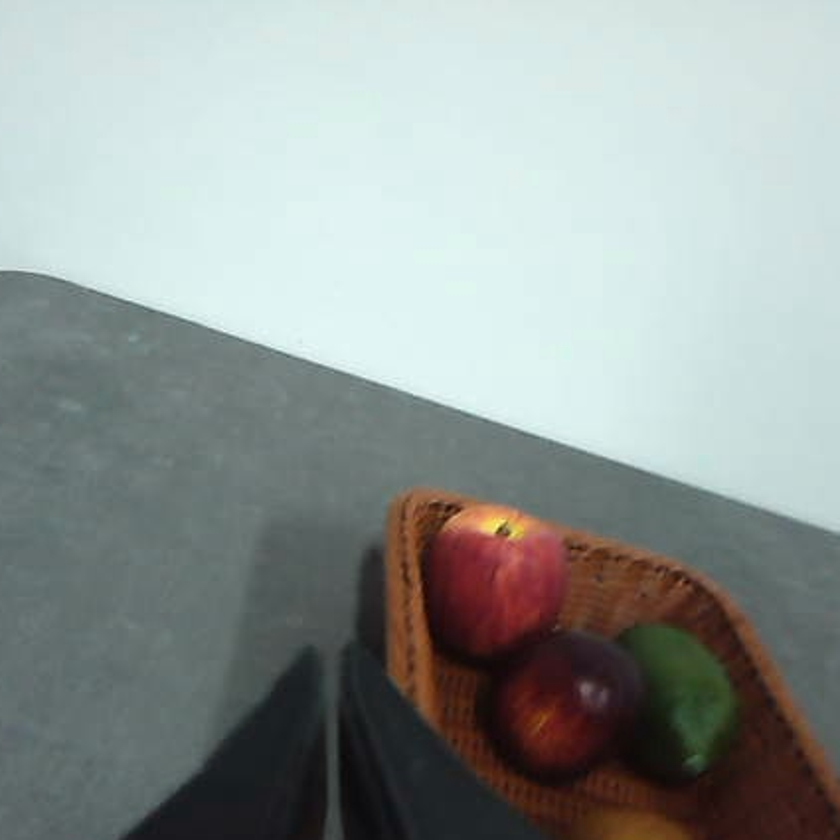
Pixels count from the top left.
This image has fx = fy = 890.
### Left or right: which way must the jaws travel to line up with the green fruit at pixel (688, 716)?
Right.

### Could you estimate how far the red apple at pixel (497, 578) is from the fingertips of the gripper?
About 11.9 in.

### Is the green fruit at pixel (688, 716) higher or lower than the gripper's aim point in the wrist camera, and by what distance?
Down: 6.8 in.

